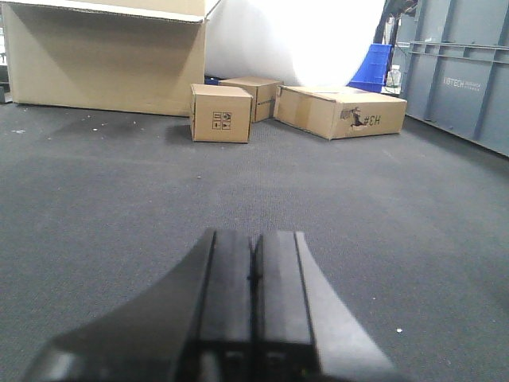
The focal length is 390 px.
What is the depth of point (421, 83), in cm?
116.3
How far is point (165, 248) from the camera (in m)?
0.40
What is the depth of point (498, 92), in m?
0.87
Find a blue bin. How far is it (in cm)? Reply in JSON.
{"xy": [368, 79], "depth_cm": 155.9}
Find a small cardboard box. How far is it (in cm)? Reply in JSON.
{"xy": [332, 113], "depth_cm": 87.9}
